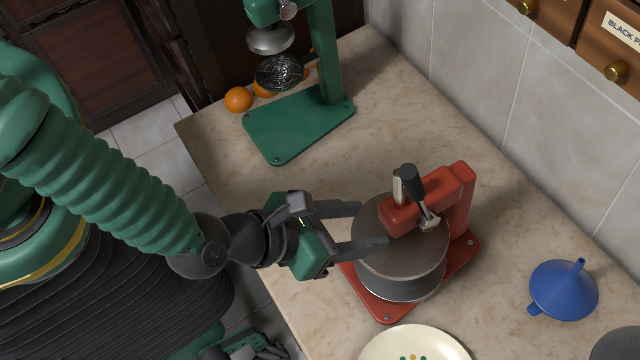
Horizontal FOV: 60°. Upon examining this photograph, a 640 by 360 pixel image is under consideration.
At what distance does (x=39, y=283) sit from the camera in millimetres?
965

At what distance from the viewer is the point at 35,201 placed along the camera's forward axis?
30.88 inches

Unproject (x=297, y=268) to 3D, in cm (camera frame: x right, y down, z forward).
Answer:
(-2.7, 10.5, 65.3)

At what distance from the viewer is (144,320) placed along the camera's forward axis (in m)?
1.289

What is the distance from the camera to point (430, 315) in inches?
38.78

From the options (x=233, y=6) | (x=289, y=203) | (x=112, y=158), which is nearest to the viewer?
(x=112, y=158)

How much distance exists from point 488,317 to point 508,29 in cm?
50.1

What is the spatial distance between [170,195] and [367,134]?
740mm

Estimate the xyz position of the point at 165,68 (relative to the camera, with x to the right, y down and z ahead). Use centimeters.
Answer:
(-67.6, -48.8, 241.0)

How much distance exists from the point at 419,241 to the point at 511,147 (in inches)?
13.74

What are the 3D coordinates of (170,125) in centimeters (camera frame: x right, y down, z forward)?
(-66.4, -24.2, 244.5)

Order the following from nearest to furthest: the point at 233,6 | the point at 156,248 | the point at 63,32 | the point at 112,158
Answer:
the point at 112,158 → the point at 156,248 → the point at 233,6 → the point at 63,32

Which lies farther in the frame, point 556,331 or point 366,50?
point 366,50

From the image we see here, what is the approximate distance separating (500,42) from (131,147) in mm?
1828

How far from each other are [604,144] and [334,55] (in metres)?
0.537

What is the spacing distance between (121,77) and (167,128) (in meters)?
0.287

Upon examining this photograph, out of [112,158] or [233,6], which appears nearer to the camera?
[112,158]

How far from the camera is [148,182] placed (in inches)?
20.25

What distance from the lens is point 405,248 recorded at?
3.001ft

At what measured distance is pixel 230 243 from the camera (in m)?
0.583

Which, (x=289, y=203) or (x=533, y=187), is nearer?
(x=289, y=203)

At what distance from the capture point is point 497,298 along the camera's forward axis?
987 millimetres

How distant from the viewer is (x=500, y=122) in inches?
43.85
